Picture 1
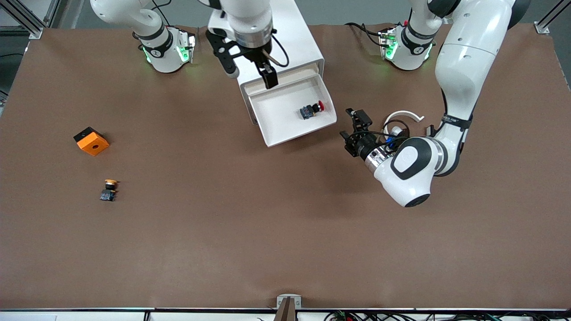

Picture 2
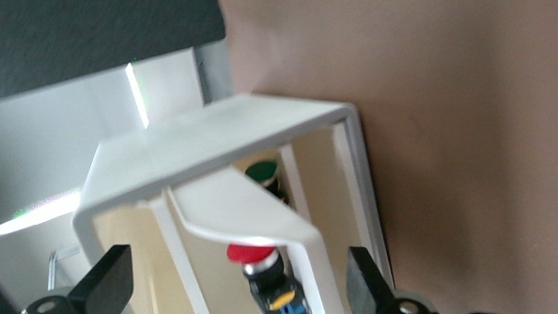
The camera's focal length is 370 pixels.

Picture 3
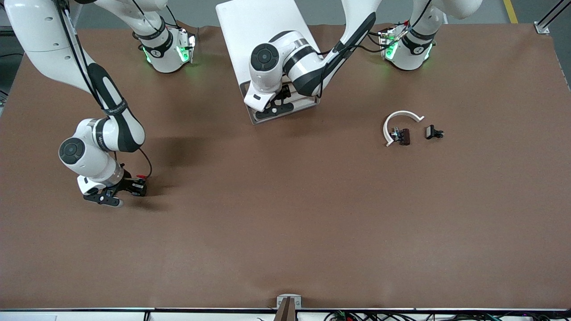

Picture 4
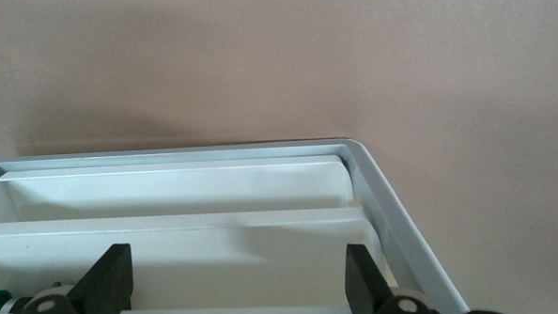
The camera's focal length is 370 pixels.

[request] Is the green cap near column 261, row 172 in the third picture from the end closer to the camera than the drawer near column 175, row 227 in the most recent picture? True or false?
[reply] False
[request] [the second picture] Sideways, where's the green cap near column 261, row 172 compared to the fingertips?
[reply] Right 0.4 inches
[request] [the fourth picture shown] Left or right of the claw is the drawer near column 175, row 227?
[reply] Left
